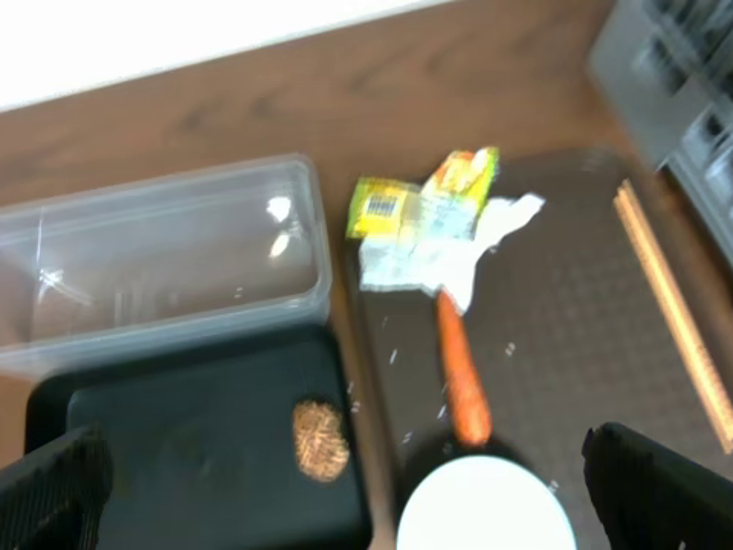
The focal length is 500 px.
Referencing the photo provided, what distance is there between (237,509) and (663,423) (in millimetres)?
353

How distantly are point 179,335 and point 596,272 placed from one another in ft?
1.205

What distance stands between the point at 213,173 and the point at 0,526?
0.376 metres

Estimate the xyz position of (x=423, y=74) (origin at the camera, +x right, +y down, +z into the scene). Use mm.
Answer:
(65, -230, 569)

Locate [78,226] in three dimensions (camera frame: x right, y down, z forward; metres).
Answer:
(-0.264, -0.044, 0.444)

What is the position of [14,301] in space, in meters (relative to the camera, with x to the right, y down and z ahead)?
(-0.335, 0.025, 0.458)

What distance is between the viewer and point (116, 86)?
590mm

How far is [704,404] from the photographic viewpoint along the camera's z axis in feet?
1.348

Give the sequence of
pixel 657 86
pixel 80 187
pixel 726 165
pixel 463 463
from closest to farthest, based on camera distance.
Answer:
pixel 463 463 → pixel 726 165 → pixel 657 86 → pixel 80 187

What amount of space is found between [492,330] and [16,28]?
58.0 cm

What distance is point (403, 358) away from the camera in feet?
1.436

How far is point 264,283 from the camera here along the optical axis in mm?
473

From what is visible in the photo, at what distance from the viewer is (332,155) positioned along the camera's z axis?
533 millimetres

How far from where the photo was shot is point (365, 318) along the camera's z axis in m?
0.453

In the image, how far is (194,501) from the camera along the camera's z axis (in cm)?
40.2

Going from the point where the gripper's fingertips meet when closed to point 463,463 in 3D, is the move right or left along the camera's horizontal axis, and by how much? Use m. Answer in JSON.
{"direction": "right", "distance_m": 0.074}

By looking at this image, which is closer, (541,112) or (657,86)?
(657,86)

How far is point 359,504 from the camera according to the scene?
1.293ft

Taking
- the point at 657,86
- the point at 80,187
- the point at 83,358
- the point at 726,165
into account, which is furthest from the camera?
the point at 80,187

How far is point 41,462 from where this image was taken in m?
0.074

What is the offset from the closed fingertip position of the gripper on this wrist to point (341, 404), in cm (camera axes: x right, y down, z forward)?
(-1.8, 7.7, 32.9)

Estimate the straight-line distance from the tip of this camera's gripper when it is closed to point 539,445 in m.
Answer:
0.357

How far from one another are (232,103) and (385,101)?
0.579ft

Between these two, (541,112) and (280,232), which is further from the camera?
(541,112)

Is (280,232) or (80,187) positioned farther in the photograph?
(80,187)

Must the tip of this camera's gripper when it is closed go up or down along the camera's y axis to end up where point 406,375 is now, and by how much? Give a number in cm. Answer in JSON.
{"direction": "down", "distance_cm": 5.3}

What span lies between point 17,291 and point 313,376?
0.300 metres
